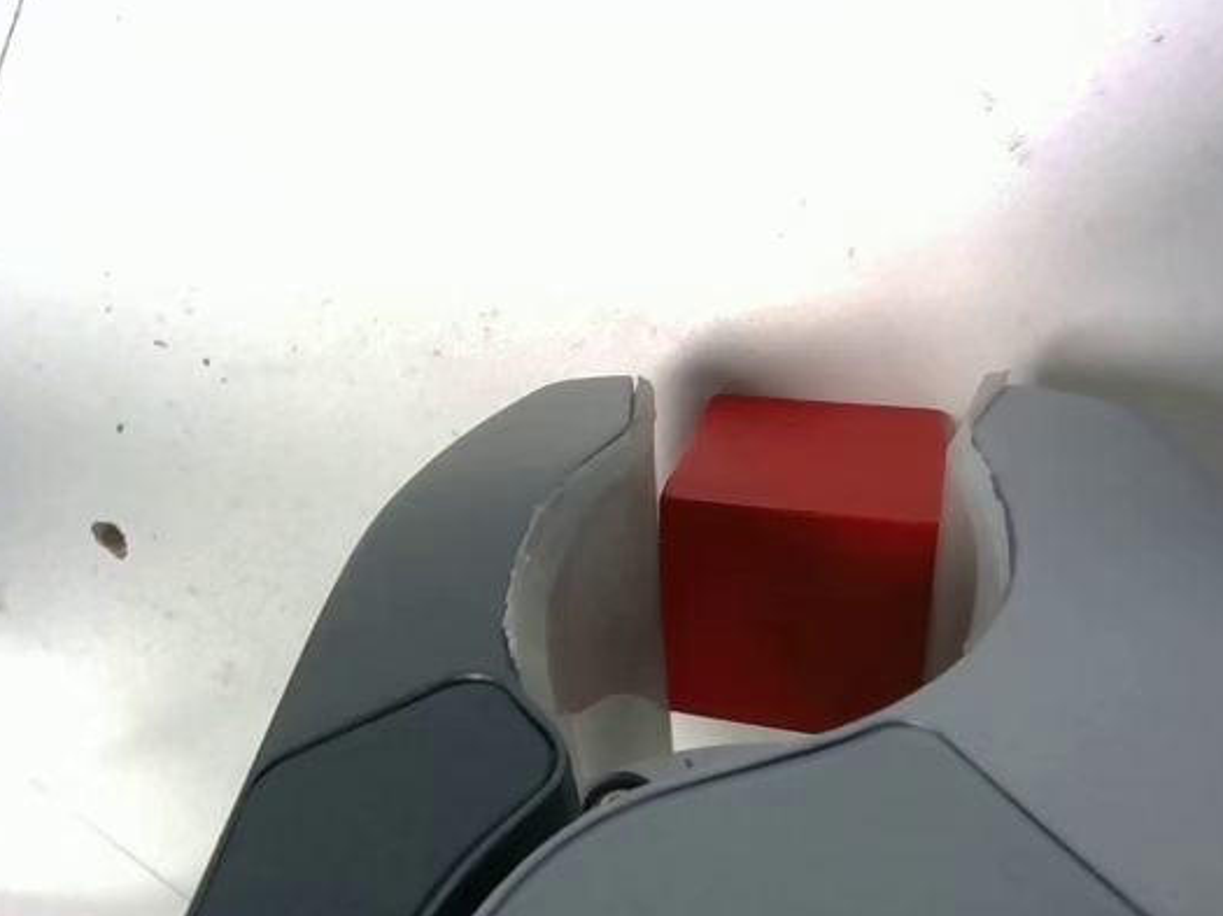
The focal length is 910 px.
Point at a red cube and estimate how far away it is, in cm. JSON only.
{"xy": [804, 560], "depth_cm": 12.2}
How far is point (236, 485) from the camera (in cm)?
20.3
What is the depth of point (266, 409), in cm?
19.1
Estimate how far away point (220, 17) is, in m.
0.155
